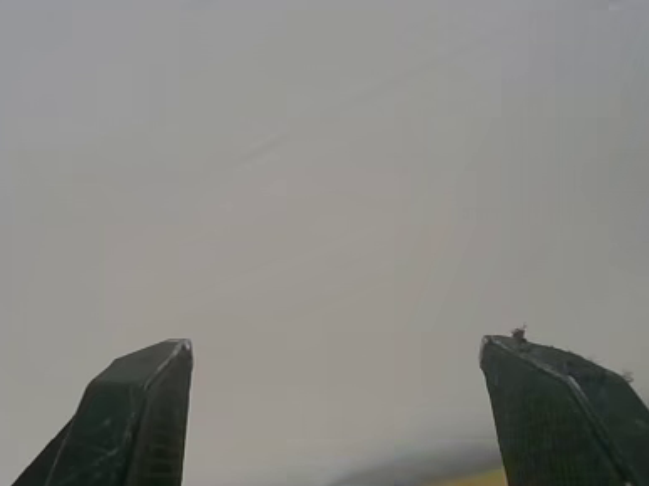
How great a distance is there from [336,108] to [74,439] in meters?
0.147

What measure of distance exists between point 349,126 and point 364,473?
0.518 ft

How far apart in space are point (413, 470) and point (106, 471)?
9.88 inches

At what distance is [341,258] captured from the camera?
22.2 cm

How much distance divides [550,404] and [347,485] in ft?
0.737

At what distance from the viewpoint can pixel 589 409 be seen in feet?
0.231

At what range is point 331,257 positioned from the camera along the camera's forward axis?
0.724ft

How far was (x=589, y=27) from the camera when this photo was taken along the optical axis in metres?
0.210

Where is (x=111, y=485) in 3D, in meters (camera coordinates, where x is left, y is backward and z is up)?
(0.020, -0.060, -0.023)

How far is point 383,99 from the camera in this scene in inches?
7.89

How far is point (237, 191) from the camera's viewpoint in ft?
0.651

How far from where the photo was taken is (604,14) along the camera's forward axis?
0.209 metres

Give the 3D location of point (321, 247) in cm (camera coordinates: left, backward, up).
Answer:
(0.1, -21.8, -0.2)

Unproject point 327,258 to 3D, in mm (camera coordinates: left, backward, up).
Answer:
(-1, -221, -5)

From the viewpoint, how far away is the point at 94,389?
7.2 centimetres

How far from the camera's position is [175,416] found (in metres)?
0.082
